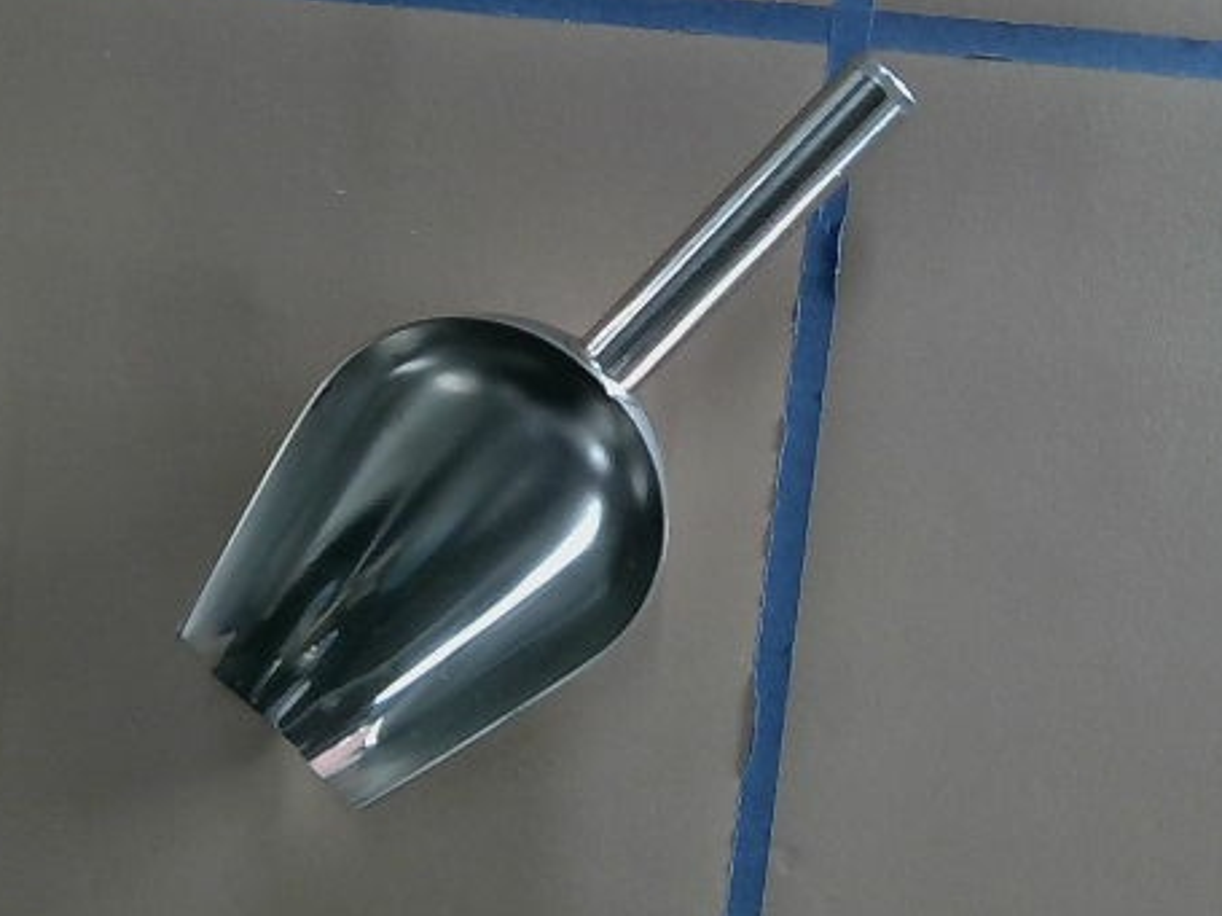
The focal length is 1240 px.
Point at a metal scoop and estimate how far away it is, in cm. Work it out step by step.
Location: (447, 541)
Edge pixels: (264, 716), (898, 81)
Size in the image = sqrt((898 - 264)^2 + (716 - 81)^2) = 897 px
Physical size: about 23.6 cm
Distance = focal length * physical size / size in the image = 1240 * 23.6 / 897 = 32.6 cm
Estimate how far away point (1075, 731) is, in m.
0.342
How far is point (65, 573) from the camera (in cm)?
36.0
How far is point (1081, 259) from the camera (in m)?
0.332
